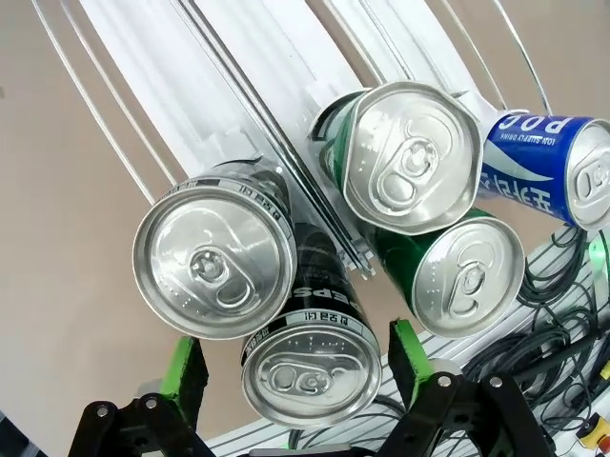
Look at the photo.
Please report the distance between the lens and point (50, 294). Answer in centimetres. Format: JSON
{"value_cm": 26.4}
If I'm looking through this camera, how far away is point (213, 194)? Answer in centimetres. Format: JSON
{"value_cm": 10.4}
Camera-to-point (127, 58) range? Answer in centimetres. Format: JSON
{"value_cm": 20.7}
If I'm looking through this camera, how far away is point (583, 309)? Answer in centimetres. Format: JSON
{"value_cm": 47.9}
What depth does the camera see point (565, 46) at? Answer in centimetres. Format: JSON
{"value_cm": 22.3}
